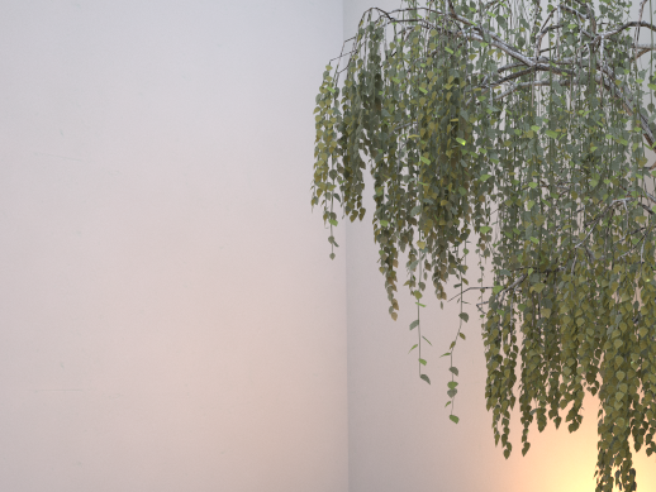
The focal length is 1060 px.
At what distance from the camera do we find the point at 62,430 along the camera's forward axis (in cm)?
446

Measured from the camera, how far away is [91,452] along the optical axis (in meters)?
4.51

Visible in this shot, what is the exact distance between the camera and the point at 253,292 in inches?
200

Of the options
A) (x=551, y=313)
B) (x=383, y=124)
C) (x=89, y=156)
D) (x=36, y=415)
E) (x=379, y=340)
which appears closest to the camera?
(x=551, y=313)

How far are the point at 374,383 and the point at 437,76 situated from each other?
2602 millimetres

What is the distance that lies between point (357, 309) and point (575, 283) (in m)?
2.98

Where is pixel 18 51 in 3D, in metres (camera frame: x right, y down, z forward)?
(-1.07, -0.68, 4.61)

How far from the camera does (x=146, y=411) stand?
184 inches

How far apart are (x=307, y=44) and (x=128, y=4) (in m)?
0.86

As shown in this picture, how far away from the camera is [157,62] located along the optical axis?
4966mm

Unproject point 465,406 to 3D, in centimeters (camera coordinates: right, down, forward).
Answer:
(56, 69, 473)

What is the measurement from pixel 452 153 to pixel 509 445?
75 cm

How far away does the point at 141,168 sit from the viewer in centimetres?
484

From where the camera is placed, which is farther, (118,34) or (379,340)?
(379,340)

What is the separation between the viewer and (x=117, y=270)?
471 cm

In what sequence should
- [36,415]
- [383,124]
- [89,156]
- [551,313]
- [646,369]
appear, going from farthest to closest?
[89,156]
[36,415]
[383,124]
[551,313]
[646,369]

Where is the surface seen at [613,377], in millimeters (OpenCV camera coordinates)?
(574, 267, 2200)

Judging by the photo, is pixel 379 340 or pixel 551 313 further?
pixel 379 340

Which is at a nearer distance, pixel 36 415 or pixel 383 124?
pixel 383 124

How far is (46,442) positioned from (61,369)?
27cm

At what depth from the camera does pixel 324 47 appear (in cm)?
555

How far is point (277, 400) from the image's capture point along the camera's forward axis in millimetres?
5069

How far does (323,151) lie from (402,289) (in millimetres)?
2173
